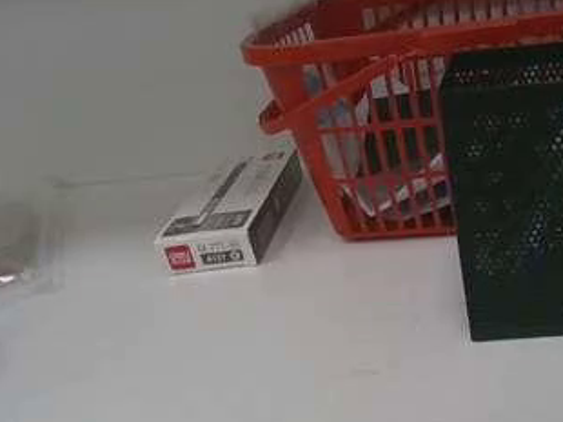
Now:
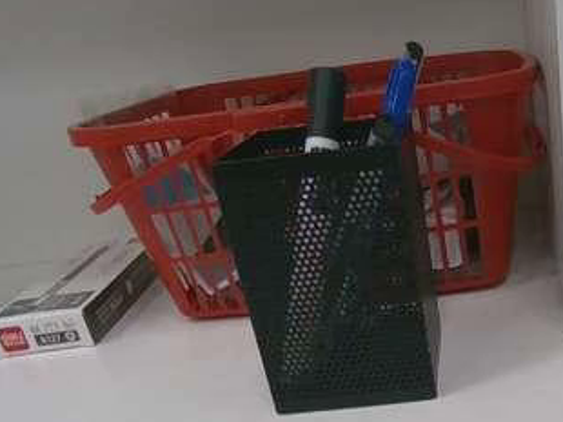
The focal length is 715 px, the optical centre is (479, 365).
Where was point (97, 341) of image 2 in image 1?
[259, 260]
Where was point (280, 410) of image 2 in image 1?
[475, 337]
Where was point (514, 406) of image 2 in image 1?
out of view
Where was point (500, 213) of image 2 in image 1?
out of view
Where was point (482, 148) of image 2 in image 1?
out of view
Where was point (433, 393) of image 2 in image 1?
out of view
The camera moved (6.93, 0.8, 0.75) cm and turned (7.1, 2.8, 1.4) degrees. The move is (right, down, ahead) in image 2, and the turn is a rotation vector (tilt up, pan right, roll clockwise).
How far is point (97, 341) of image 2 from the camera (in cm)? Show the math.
In image 1: (259, 260)
Lens distortion: small
Corrected for the turn = (259, 260) rotated by (-7.1, -2.8, -1.4) degrees = (221, 354)
Disparity in x = 221 - 97 = 124 px
Pixels from centre = 221 - 479 = -258 px
Depth = (focal length · move right - pixels from centre · move ahead) / disparity = (715 · 6.93 - (-258) · 0.75) / 124 = (4954.95 - (-193.5)) / 124 = 5148.45 / 124 = 41.5 cm
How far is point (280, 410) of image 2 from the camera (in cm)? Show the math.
In image 1: (475, 337)
Lens distortion: small
Corrected for the turn = (475, 337) rotated by (-7.1, -2.8, -1.4) degrees = (440, 426)
Disparity in x = 440 - 280 = 160 px
Pixels from centre = 440 - 479 = -39 px
Depth = (focal length · move right - pixels from centre · move ahead) / disparity = (715 · 6.93 - (-39) · 0.75) / 160 = (4954.95 - (-29.25)) / 160 = 4984.2 / 160 = 31.2 cm
